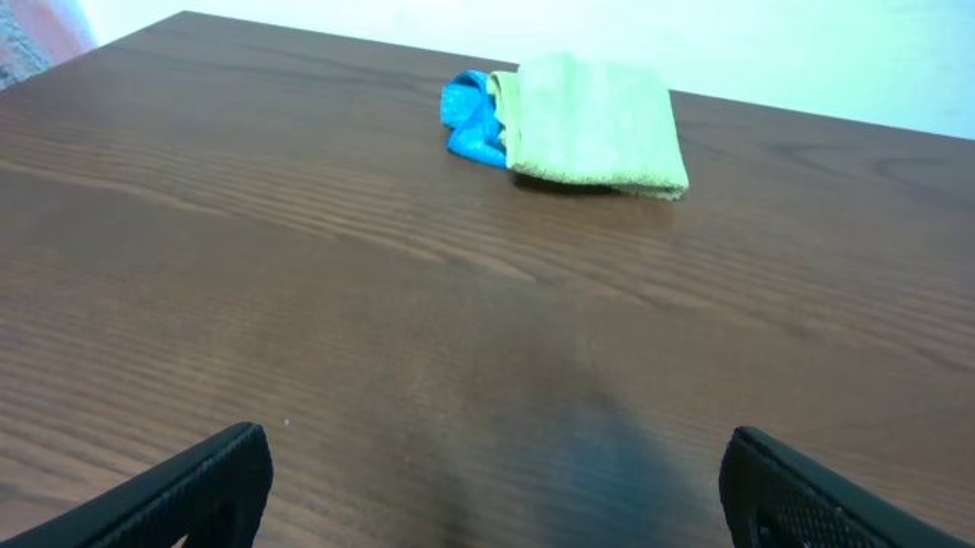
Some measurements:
Query: Move the jaws to point at the blue cloth @ (468,119): how far each way?
Result: Left 2.0 centimetres / up 0.5 centimetres.
Query: Quick check: fingertips to the green cloth @ (584,113), along the approach axis, how far?
Result: 32.7 centimetres.
Query: Need to know: does aligning with the green cloth @ (584,113) require a leftward move of the jaws?
Result: No.
Query: Would the hand remain short of the blue cloth @ (468,119) following a 64 centimetres forward move along its axis?
Result: No.
Query: To center the gripper's aim on the green cloth @ (584,113), which vertical direction in the camera picture?
Result: Up.
